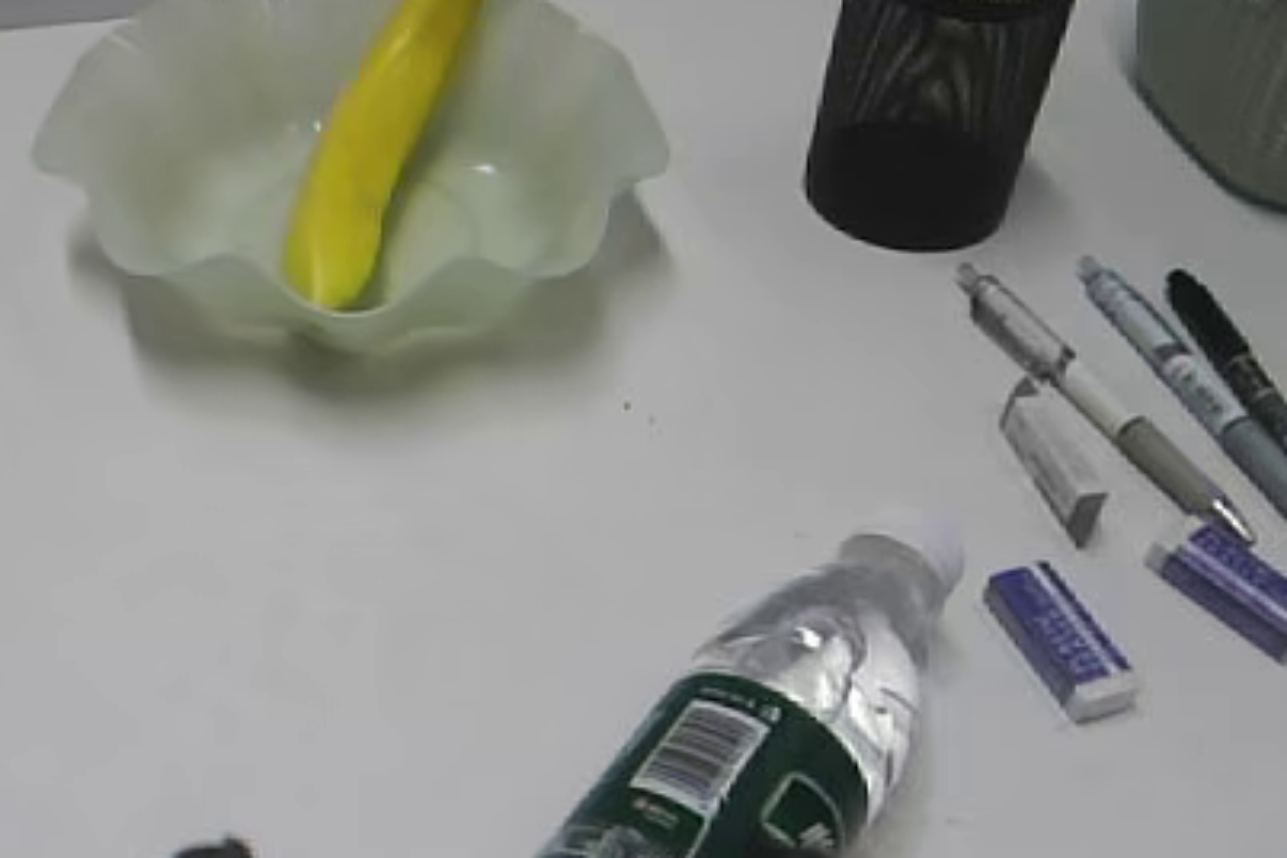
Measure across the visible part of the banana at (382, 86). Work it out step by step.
Actual size ≈ 3.1 cm
Edges: (355, 75), (432, 107)
Apparent size = √((432 − 355)² + (107 − 75)²) = 83 px
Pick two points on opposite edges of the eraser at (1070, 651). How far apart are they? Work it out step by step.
Actual size ≈ 5.0 cm
Edges: (1010, 570), (1115, 712)
Apparent size = √((1115 − 1010)² + (712 − 570)²) = 177 px
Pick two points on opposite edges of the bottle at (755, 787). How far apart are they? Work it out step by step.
Actual size ≈ 5.0 cm
Edges: (647, 719), (845, 844)
Apparent size = √((845 − 647)² + (844 − 719)²) = 234 px
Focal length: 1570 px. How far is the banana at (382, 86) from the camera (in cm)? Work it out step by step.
Distance from the camera = focal length × actual size / apparent size = 1570 × 3.1 / 83 = 58.6 cm
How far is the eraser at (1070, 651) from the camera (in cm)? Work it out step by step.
Distance from the camera = focal length × actual size / apparent size = 1570 × 5.0 / 177 = 44.4 cm
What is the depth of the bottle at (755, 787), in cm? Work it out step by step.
Distance from the camera = focal length × actual size / apparent size = 1570 × 5.0 / 234 = 33.5 cm
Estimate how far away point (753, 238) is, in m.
0.600
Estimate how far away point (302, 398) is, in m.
0.530
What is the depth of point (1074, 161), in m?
0.641
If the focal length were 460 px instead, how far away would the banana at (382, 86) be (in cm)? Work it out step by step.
Distance from the camera = focal length × actual size / apparent size = 460 × 3.1 / 83 = 17.2 cm
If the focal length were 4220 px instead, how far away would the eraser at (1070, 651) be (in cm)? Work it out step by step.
Distance from the camera = focal length × actual size / apparent size = 4220 × 5.0 / 177 = 119.2 cm
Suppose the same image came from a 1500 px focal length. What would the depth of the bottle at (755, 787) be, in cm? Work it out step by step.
Distance from the camera = focal length × actual size / apparent size = 1500 × 5.0 / 234 = 32.1 cm
